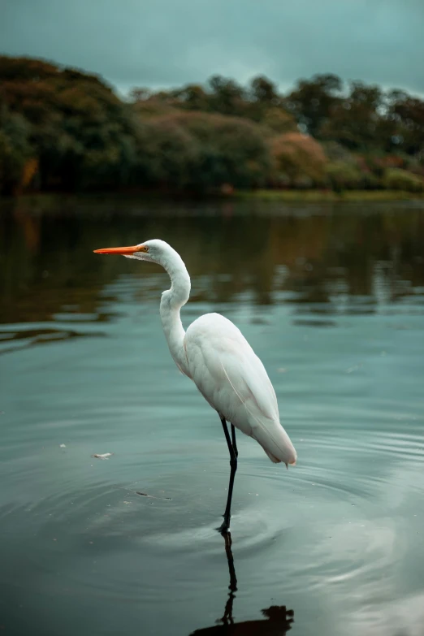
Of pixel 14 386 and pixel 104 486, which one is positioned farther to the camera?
pixel 14 386

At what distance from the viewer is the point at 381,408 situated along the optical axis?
26.0 ft

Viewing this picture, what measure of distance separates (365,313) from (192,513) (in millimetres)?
8886

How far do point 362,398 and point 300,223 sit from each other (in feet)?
117

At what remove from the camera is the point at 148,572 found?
4.62 meters

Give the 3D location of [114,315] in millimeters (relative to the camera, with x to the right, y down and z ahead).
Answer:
(-1518, -38, 13367)

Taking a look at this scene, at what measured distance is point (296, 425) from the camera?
24.0 feet

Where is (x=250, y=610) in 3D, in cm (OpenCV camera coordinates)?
(19, 145, 428)

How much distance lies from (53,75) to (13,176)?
19.2 m

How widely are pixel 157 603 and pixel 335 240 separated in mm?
26922

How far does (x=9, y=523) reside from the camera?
5.23 metres

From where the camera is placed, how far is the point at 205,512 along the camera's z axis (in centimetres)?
544

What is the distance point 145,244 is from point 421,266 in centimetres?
1659

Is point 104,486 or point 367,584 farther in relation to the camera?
point 104,486

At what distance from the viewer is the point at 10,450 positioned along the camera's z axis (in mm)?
6672

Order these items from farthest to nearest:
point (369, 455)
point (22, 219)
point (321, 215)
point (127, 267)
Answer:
point (321, 215)
point (22, 219)
point (127, 267)
point (369, 455)

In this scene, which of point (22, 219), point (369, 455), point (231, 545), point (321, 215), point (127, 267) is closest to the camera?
point (231, 545)

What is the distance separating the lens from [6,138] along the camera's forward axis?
5634cm

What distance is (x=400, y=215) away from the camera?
2181 inches

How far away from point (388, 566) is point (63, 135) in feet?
203

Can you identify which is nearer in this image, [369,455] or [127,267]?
[369,455]

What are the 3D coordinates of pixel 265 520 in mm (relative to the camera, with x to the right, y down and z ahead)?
(331, 1257, 5359)

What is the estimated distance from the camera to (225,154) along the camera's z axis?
79.1 metres
